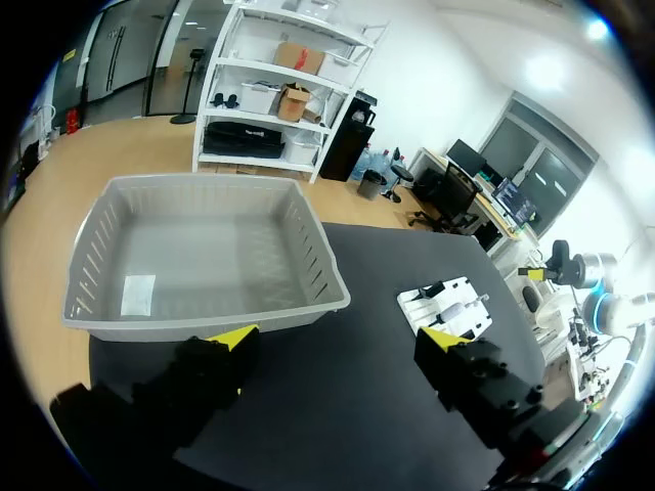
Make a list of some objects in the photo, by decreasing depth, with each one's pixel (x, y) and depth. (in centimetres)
- computer monitor: [461, 153], 244.7 cm
- plastic water bottle: [364, 161], 239.6 cm
- plastic water bottle: [380, 162], 237.3 cm
- black trash can: [372, 183], 221.9 cm
- computer monitor: [508, 194], 193.0 cm
- black office chair: [456, 191], 184.8 cm
- white metal shelf: [280, 163], 184.5 cm
- white plastic storage box: [300, 146], 179.6 cm
- black bag: [225, 138], 149.0 cm
- cardboard box: [294, 98], 127.8 cm
- white plastic storage box: [336, 68], 123.5 cm
- white plastic storage box: [256, 97], 122.8 cm
- white metal shelf: [210, 112], 115.8 cm

